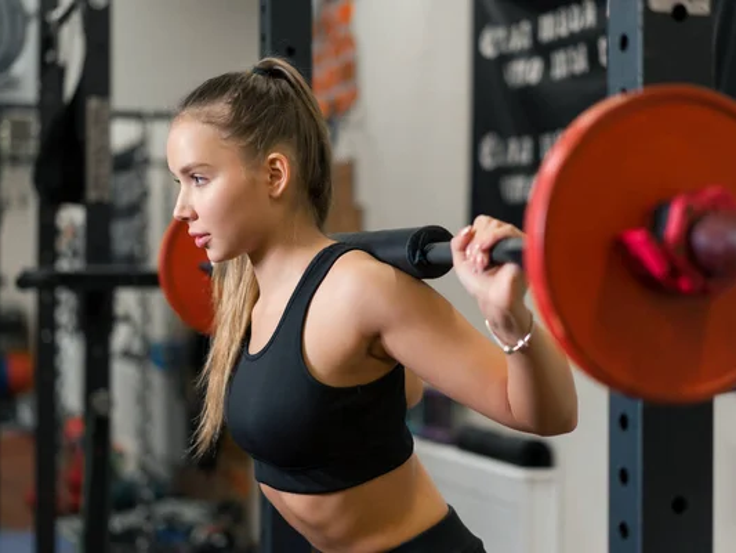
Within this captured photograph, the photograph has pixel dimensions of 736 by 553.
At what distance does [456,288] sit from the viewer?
3299 mm

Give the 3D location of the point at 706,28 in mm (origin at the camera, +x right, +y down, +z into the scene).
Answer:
(347, -254, 1080)

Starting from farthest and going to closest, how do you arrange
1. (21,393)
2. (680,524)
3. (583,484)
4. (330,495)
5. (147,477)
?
(21,393)
(147,477)
(583,484)
(330,495)
(680,524)

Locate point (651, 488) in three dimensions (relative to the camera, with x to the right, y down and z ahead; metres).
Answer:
(0.29, 0.22, 1.07)

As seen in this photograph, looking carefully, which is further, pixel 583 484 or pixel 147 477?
pixel 147 477

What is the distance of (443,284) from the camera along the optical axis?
11.1 feet

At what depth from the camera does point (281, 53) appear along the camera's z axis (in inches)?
76.9

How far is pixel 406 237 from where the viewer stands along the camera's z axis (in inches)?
51.8

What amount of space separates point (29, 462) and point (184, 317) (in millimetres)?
5837

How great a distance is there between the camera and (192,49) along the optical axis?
4.90m

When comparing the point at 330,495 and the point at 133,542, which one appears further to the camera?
the point at 133,542

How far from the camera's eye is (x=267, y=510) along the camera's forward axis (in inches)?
75.7

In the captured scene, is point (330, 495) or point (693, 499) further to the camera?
point (330, 495)

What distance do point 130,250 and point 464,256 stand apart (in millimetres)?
4532

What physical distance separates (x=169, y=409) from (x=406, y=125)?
2.56 metres

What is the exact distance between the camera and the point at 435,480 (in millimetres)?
3161

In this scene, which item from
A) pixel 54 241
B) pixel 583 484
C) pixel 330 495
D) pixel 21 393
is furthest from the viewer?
pixel 21 393

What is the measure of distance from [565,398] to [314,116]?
0.58m

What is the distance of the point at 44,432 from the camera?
3847mm

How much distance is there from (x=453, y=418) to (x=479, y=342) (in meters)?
2.22

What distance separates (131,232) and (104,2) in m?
2.54

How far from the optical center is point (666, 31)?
3.49 ft

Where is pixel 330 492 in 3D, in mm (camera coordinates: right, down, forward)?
(-52, 300, 1459)
